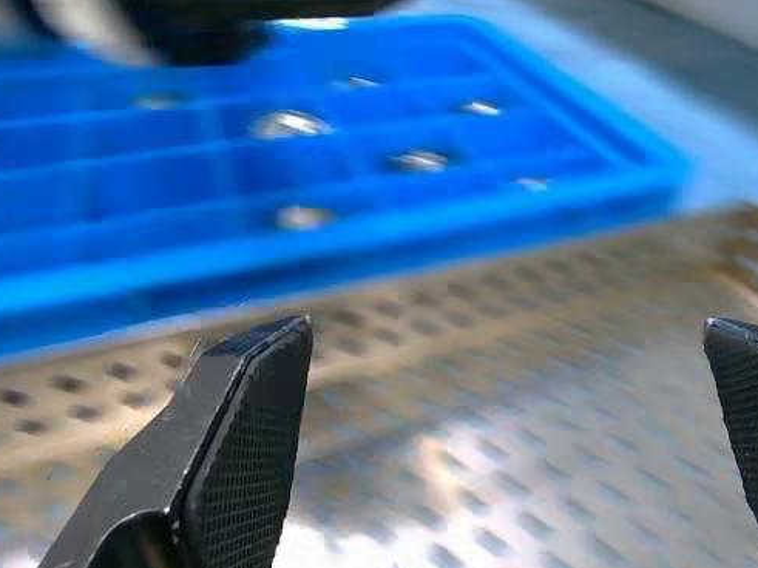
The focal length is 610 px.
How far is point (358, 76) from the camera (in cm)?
37.6
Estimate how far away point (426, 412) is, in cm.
21.3
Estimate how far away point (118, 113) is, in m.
0.29
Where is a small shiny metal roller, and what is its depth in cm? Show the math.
Pixel: (281, 124)
Opposite edges: (253, 126), (321, 120)
Size in pixels = √((321 - 253)² + (126 - 120)²) = 68 px
Physical size ≈ 3.4 cm
Depth = focal length · physical size / size in pixels = 610 · 3.4 / 68 = 30.5 cm
